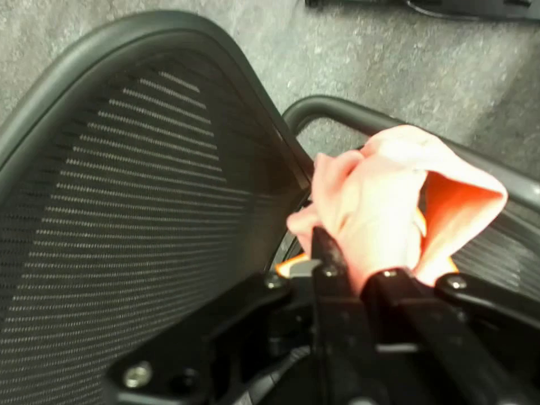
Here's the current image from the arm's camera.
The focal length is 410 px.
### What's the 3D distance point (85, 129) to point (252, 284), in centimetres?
21.8 cm

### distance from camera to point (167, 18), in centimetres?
27.8 cm

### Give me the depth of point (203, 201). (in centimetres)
44.5 cm

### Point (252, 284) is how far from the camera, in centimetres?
12.0 cm

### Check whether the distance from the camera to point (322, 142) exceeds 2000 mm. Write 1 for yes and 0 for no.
0

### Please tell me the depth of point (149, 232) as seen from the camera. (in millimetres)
394 mm

